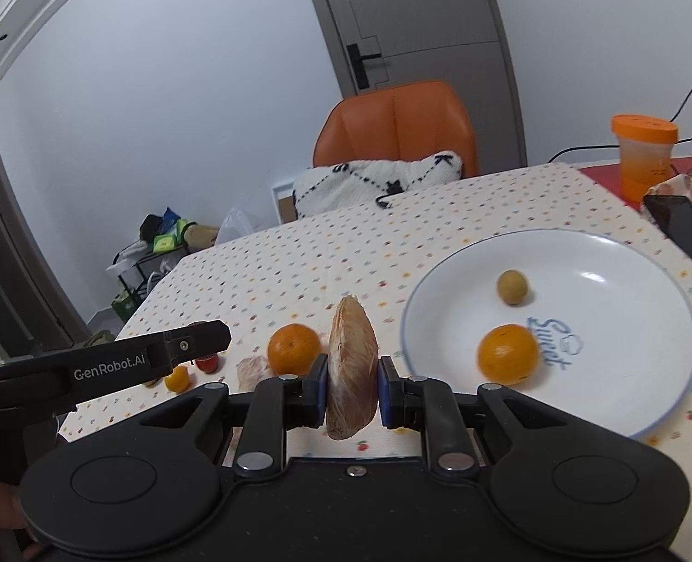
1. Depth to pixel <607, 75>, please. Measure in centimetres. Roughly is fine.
It's about 70 cm away.
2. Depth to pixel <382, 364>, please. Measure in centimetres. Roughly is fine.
It's about 12 cm away.
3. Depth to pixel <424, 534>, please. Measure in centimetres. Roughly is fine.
It's about 4 cm away.
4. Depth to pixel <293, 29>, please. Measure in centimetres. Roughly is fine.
It's about 134 cm away.
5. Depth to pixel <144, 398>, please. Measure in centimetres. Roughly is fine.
It's about 30 cm away.
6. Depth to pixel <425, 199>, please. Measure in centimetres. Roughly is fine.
It's about 50 cm away.
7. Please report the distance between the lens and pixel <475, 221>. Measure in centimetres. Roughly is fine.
The camera is 39 cm from pixel <475, 221>.
